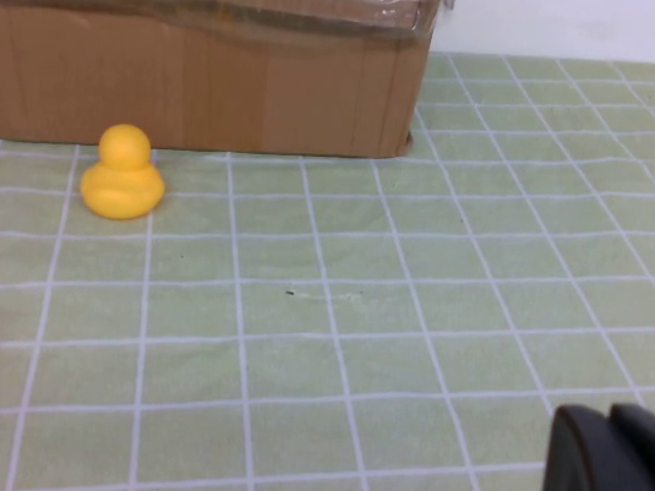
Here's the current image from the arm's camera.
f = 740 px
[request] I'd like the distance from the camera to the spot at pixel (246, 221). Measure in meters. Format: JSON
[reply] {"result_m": 0.448}
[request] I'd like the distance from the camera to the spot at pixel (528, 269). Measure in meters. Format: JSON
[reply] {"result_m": 0.443}
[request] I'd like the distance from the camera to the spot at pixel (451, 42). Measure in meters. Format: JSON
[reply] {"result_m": 0.666}
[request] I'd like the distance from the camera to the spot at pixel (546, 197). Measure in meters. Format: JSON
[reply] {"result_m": 0.506}
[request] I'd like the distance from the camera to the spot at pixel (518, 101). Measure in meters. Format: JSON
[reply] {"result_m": 0.611}
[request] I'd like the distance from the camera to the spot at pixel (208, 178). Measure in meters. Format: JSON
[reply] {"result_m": 0.477}
